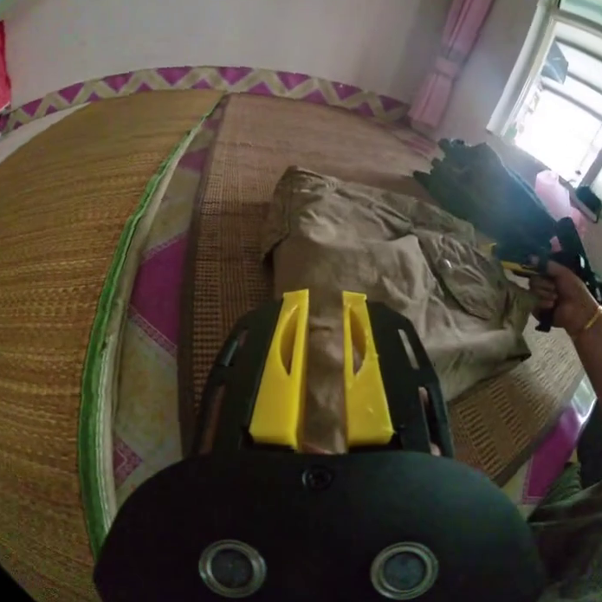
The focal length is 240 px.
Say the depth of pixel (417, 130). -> 1.65 metres
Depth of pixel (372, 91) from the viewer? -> 1.51 metres
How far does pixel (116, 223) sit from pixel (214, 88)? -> 1.73 metres
